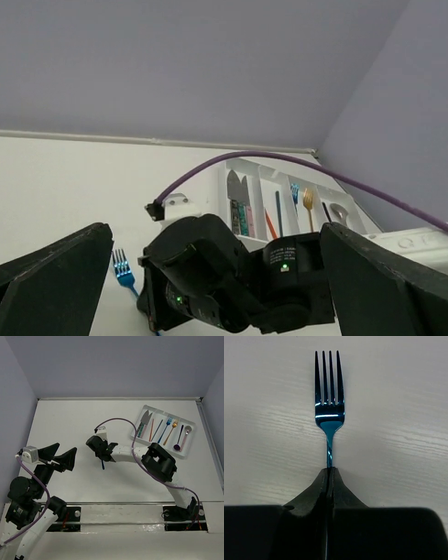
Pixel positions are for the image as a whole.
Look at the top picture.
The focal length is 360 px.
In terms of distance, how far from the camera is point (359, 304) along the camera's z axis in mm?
102

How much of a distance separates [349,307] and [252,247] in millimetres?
532

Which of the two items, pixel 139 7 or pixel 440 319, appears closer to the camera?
pixel 440 319

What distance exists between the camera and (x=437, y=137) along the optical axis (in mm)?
837

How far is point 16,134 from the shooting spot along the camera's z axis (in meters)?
0.694

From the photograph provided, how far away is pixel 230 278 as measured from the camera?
0.313m

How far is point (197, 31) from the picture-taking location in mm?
742

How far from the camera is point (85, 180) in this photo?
658mm

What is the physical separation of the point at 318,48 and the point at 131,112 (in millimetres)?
476

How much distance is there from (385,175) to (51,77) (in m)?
0.825

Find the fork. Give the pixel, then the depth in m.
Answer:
(123, 271), 0.525 m

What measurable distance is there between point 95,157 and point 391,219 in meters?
0.746

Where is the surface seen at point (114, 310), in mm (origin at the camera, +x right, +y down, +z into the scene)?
(-147, 193, 472)

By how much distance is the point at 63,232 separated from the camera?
548 mm

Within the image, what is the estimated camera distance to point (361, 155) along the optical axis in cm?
102.2

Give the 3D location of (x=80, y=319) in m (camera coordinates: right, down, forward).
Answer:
(-0.048, 0.051, 0.116)

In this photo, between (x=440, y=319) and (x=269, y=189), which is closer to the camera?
(x=440, y=319)

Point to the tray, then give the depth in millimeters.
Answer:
(240, 183), 820 millimeters

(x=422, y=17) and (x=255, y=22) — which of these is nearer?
(x=255, y=22)
